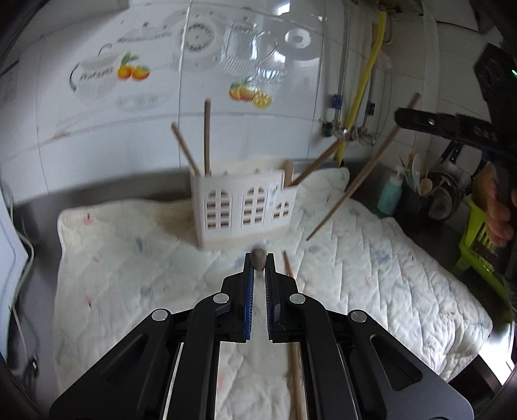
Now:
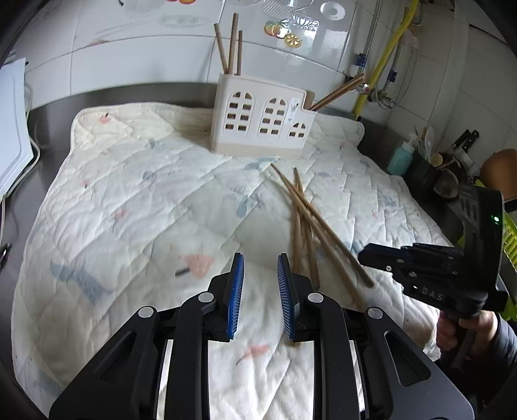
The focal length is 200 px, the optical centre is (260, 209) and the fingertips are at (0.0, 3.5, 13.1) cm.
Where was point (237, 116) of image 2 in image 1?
[217, 214]
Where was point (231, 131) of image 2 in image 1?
[214, 229]
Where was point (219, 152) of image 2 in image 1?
[207, 249]
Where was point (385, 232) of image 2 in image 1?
[379, 298]
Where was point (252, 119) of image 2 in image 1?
[233, 214]
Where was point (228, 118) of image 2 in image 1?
[209, 218]
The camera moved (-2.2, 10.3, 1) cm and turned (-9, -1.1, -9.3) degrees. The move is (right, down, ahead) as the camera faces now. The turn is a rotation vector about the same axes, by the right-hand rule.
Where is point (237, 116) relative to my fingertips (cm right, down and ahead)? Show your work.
Same point in image 1: (217, 214)
Lens distortion: too large to triangulate
Depth ≈ 30.4 cm
Right of the camera ≈ -3.8 cm
Down from the camera ≈ -15.4 cm
Offset = (right, down, depth) − fingertips = (-3.8, -15.4, 30.4) − (0.0, 3.5, 13.1) = (-3.8, -18.9, 17.3) cm
Between the fingers? no
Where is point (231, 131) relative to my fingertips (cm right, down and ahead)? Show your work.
Same point in image 1: (214, 229)
Lens distortion: too large to triangulate
Depth ≈ 32.2 cm
Right of the camera ≈ -4.9 cm
Down from the camera ≈ -13.4 cm
Offset = (right, down, depth) − fingertips = (-4.9, -13.4, 32.2) − (0.0, 3.5, 13.1) = (-4.9, -16.9, 19.1) cm
Between the fingers? no
